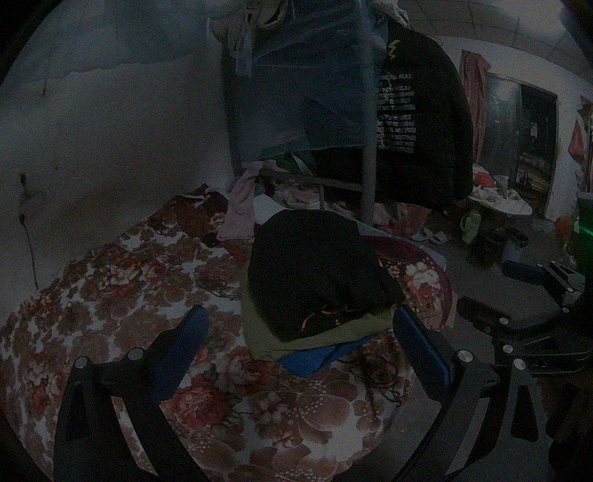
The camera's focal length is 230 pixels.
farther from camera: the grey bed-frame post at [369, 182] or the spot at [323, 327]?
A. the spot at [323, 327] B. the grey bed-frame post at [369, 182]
B

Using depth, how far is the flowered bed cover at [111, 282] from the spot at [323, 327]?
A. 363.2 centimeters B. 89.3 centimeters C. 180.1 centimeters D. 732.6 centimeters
B

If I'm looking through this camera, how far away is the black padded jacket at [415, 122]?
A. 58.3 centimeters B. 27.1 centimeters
A

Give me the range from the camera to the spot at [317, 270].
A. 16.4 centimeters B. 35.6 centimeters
B

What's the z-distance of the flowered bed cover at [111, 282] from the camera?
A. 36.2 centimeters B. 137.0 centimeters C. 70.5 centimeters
C

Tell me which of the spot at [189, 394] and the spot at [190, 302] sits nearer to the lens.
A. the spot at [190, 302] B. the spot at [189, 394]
B

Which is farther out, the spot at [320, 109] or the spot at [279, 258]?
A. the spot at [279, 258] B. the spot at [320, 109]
B

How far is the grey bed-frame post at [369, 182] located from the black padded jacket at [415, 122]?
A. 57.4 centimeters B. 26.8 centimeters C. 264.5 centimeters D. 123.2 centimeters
B

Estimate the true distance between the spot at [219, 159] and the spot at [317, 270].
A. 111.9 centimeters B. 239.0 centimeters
A

